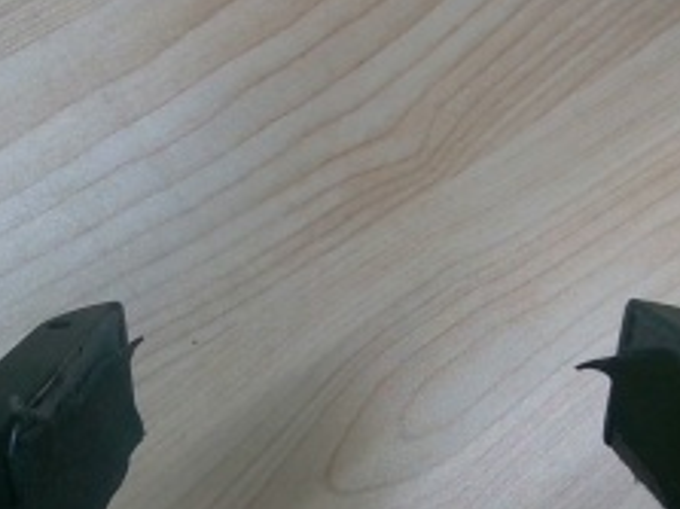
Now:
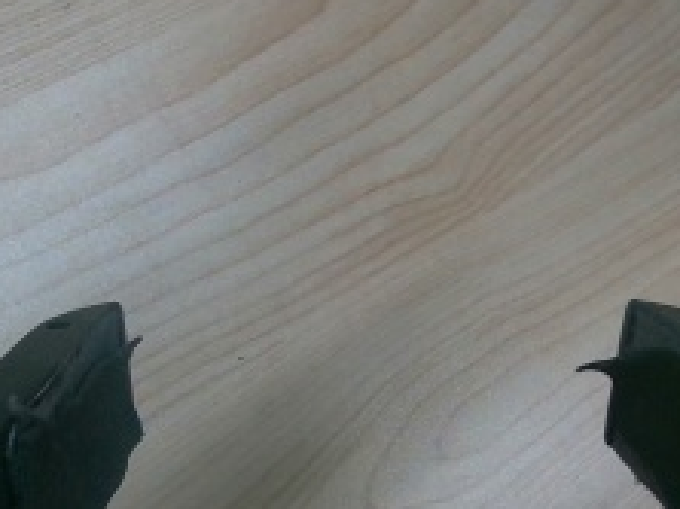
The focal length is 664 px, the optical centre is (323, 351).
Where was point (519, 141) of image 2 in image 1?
[485, 101]
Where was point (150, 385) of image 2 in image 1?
hidden
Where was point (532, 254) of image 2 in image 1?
[499, 220]
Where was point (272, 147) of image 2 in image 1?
[222, 121]
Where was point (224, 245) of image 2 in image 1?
[174, 226]
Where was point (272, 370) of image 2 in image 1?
[227, 353]
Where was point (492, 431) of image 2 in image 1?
[458, 407]
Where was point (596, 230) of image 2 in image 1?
[567, 191]
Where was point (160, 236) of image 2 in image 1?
[107, 220]
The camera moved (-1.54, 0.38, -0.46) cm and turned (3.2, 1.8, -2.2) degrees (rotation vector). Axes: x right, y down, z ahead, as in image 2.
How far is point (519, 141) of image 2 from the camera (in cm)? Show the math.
Same point in image 1: (485, 101)
Lens distortion: small
Corrected for the turn = (485, 101) rotated by (-3.2, -1.8, 2.2) degrees = (469, 150)
Parallax in x = 469 − 519 = -50 px
Pixels from centre = 469 − 323 = 146 px
Depth = (focal length × move right − pixels from centre × move ahead) ÷ parallax = (664 × (-1.54) − 146 × (-0.46)) ÷ (-50) = (-1022.56 − (-67.16)) ÷ (-50) = -955.4 ÷ (-50) = 19.1 cm
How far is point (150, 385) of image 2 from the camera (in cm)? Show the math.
Same point in image 1: hidden, so can't triangulate
Depth ≈ 15.4 cm
